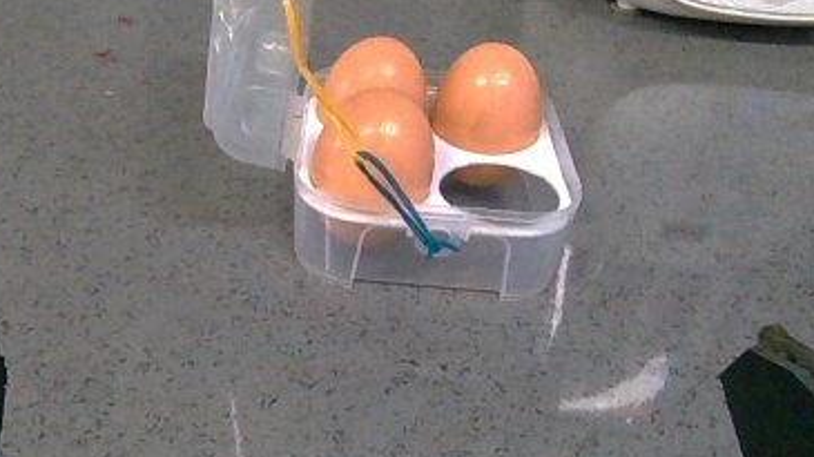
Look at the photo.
<question>would 6.9 cm of forward travel leave the gripper short of the box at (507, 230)
Format: JSON</question>
<answer>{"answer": true}</answer>
<question>Please say whether the box lies to the right of the robot's hand. Format: JSON</question>
<answer>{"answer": true}</answer>
